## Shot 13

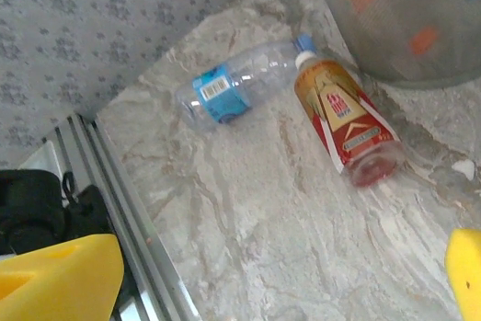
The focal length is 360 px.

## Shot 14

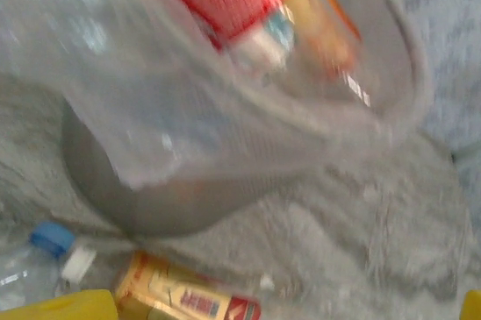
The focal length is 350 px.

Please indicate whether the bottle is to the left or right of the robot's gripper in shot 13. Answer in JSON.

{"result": "right"}

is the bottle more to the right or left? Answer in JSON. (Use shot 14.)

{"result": "left"}

